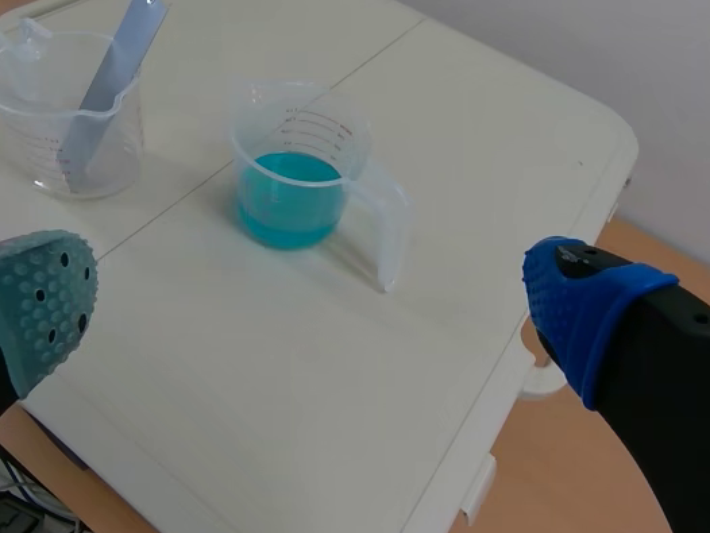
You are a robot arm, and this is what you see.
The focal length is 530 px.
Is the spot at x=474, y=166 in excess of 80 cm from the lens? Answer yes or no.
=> no
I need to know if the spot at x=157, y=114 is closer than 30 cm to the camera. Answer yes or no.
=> no
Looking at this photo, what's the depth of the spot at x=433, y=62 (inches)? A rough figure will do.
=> 22 in
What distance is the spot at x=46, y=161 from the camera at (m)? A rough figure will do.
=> 0.34 m
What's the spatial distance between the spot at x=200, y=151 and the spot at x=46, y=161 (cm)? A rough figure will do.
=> 12 cm
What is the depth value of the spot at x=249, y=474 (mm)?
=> 296 mm
